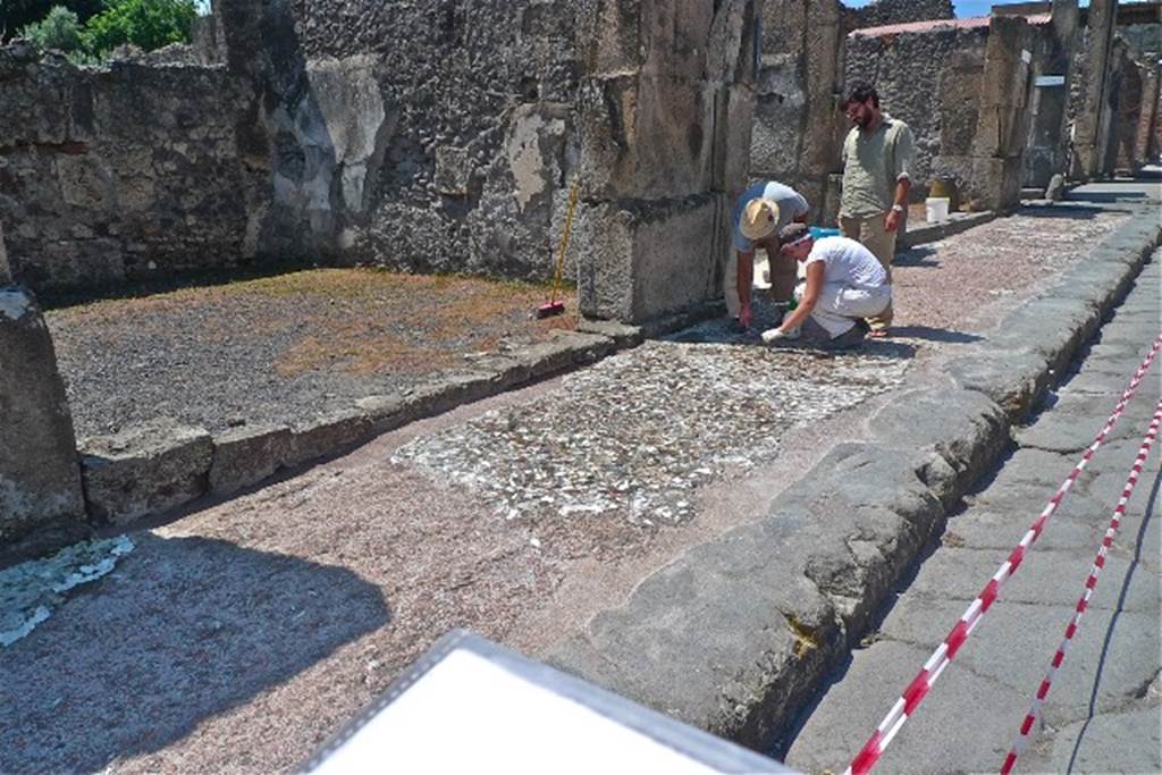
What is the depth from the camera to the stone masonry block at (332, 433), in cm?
356.1
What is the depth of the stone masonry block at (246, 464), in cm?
328.1
